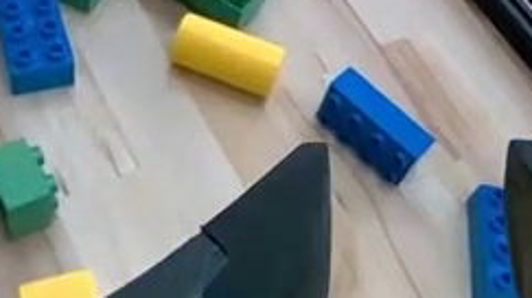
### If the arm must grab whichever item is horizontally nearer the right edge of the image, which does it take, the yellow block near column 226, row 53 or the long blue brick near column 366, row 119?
the long blue brick

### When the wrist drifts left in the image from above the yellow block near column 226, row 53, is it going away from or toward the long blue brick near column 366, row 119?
away from

